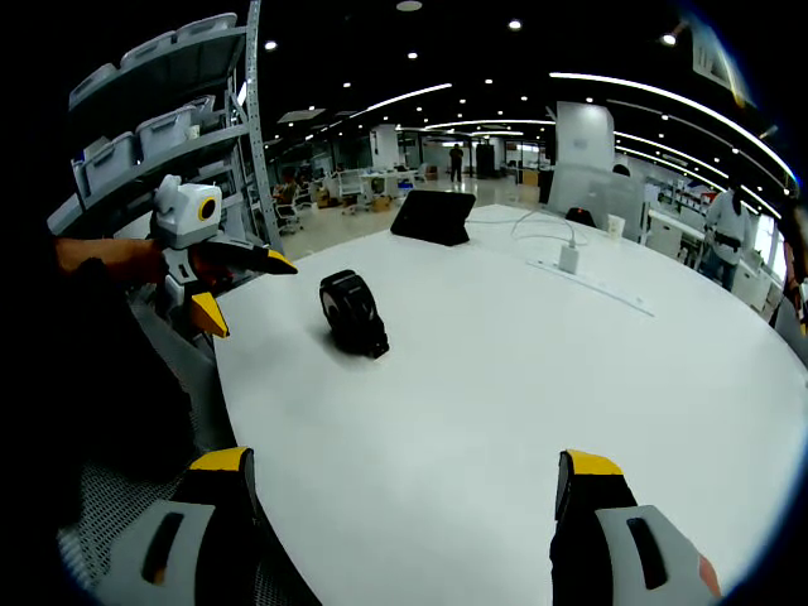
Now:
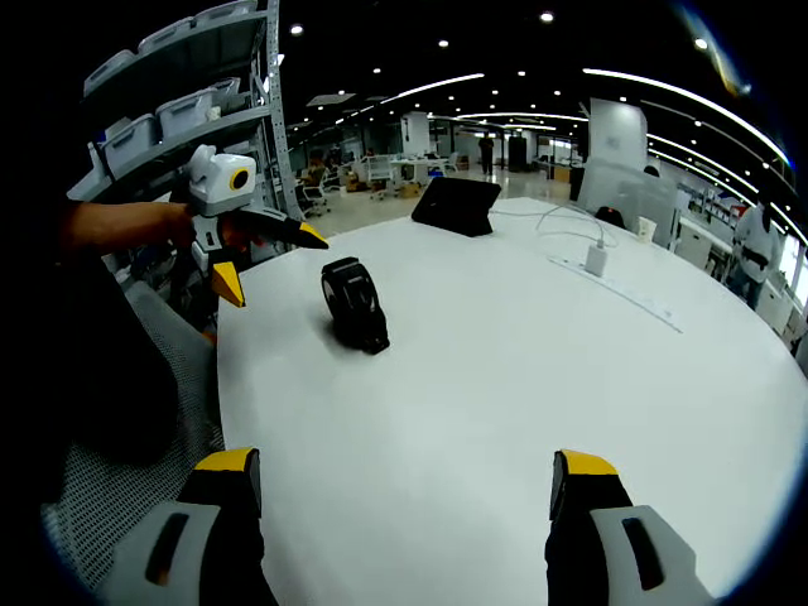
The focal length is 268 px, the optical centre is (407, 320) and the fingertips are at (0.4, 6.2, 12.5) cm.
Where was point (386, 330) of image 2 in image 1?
[385, 335]
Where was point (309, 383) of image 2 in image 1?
[313, 392]
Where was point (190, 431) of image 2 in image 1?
[203, 447]
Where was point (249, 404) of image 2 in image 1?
[254, 419]
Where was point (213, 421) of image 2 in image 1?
[223, 436]
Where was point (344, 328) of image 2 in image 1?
[343, 337]
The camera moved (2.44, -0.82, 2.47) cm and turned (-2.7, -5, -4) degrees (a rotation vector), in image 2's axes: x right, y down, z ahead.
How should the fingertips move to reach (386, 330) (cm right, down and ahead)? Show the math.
Same point in image 1: (385, 335)
Lens distortion: small
Without the rotation = (385, 335) rotated by (2.7, 5, 4) degrees = (408, 322)
Disparity in x = 408 - 386 = 22 px
Pixels from centre = 408 - 407 = 1 px
Depth = (focal length × move right - pixels from centre × move ahead) / disparity = (268 × 2.44 - 1 × 2.47) / 22 = (653.92 - 2.47) / 22 = 651.45 / 22 = 29.6 cm
Right of the camera = (x - centre x) × depth / focal length = (386 - 407) × 29.6 / 268 = -2.3 cm
Down from the camera = (y - centre y) × depth / focal length = (330 - 320) × 29.6 / 268 = 1.1 cm
From the fingertips = (right, down, depth) - fingertips = (-2.3, 1.1, 29.6) - (0.4, 6.2, 12.5) = (-2.7, -5.1, 17.1) cm
Would closing now pinch that exact spot? no
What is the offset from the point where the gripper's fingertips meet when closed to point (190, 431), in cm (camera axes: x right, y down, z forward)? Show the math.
Same point in image 1: (203, 447)
Lens distortion: too large to triangulate
Depth ≈ 19.4 cm
Right of the camera ≈ -22.8 cm
Down from the camera ≈ 11.6 cm
From the fingertips = (right, down, depth) - fingertips = (-22.8, 11.6, 19.4) - (0.4, 6.2, 12.5) = (-23.2, 5.4, 6.9) cm
Would closing now pinch that exact spot? no
